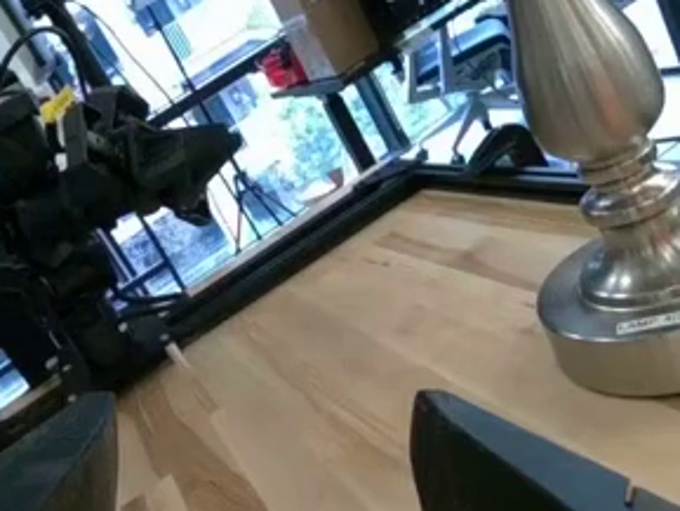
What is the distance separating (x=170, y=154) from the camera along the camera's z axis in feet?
1.941

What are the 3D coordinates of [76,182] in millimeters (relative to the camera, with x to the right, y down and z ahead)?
(-208, -58, 582)

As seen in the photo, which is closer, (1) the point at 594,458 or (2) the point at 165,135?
(1) the point at 594,458

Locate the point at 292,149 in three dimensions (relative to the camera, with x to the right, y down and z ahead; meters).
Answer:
(-0.242, -0.513, 3.758)

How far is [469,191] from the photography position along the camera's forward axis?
2.481 feet

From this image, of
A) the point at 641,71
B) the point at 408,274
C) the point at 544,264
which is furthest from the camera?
the point at 408,274

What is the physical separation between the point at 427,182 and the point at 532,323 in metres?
0.350

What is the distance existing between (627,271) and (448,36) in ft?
11.593

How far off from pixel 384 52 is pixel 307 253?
6.163 feet

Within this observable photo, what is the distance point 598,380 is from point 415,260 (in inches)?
11.21

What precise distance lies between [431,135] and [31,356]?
2939 millimetres

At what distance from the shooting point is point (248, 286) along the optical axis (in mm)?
785

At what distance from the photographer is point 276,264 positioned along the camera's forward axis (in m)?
0.796

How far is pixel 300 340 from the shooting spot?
63.3cm

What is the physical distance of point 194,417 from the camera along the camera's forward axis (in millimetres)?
597

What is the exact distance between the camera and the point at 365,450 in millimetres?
453

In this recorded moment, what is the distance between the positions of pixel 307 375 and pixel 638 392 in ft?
0.815

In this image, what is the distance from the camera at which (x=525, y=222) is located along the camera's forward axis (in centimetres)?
63.7

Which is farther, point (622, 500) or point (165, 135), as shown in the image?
point (165, 135)

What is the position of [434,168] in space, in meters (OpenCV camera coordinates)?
(0.092, -0.089, 0.822)

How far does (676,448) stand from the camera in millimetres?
352

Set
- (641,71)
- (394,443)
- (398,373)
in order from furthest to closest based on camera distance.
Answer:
1. (398,373)
2. (394,443)
3. (641,71)

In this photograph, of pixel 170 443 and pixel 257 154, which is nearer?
pixel 170 443
